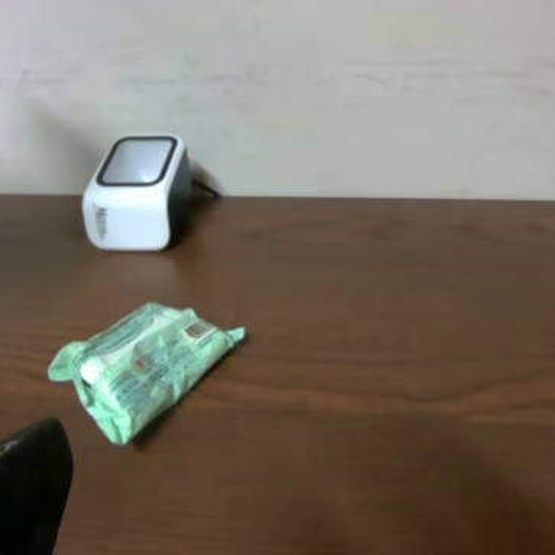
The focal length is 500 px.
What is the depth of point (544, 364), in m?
0.347
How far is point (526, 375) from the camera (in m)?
0.338
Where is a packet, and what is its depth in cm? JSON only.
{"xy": [134, 369], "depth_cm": 30.5}
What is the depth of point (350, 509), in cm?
25.9
